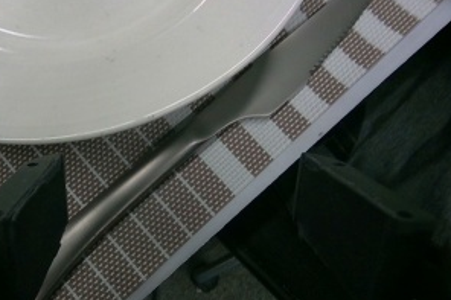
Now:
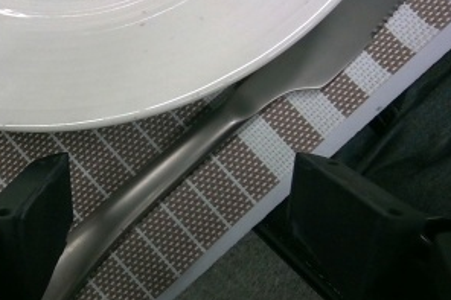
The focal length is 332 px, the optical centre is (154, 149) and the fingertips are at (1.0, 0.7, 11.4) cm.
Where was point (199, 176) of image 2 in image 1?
[165, 190]
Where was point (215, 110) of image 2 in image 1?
[178, 132]
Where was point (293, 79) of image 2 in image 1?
[245, 108]
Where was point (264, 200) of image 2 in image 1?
[222, 212]
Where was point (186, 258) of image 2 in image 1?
[152, 263]
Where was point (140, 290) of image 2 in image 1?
[110, 292]
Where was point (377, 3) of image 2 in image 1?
[314, 47]
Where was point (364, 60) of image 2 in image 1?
[306, 93]
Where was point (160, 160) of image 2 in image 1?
[130, 175]
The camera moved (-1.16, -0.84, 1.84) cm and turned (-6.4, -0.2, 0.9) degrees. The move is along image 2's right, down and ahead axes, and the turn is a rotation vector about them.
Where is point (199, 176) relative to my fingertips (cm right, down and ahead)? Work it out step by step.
Same point in image 1: (165, 190)
Lens distortion: small
With the camera's turn undone = (165, 190) rotated by (6.4, 0.2, -0.9) degrees = (166, 153)
Parallax in x = 166 - 199 = -33 px
Pixels from centre = 166 - 154 = 12 px
Depth = (focal length * move right - pixels from centre * move ahead) / parallax = (332 * (-1.16) - 12 * 1.84) / (-33) = (-385.12 - 22.08) / (-33) = -407.2 / (-33) = 12.3 cm
Right of the camera = (x - centre x) * depth / focal length = (199 - 154) * 12.3 / 332 = 1.7 cm
Down from the camera = (y - centre y) * depth / focal length = (176 - 149) * 12.3 / 332 = 1.0 cm
From the fingertips = (right, down, depth) - fingertips = (1.7, 1.0, 12.3) - (1.0, 0.7, 11.4) = (0.7, 0.3, 0.9) cm
Between the fingers? maybe
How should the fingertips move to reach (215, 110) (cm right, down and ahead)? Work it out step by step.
Same point in image 1: (178, 132)
Lens distortion: small
With the camera's turn undone = (178, 132) rotated by (6.4, 0.2, -0.9) degrees = (179, 94)
Parallax in x = 179 - 215 = -36 px
Pixels from centre = 179 - 154 = 25 px
Depth = (focal length * move right - pixels from centre * move ahead) / parallax = (332 * (-1.16) - 25 * 1.84) / (-36) = (-385.12 - 46) / (-36) = -431.12 / (-36) = 12.0 cm
Right of the camera = (x - centre x) * depth / focal length = (215 - 154) * 12.0 / 332 = 2.2 cm
Down from the camera = (y - centre y) * depth / focal length = (110 - 149) * 12.0 / 332 = -1.4 cm
From the fingertips = (right, down, depth) - fingertips = (2.2, -1.4, 12.0) - (1.0, 0.7, 11.4) = (1.2, -2.1, 0.6) cm
Between the fingers? no
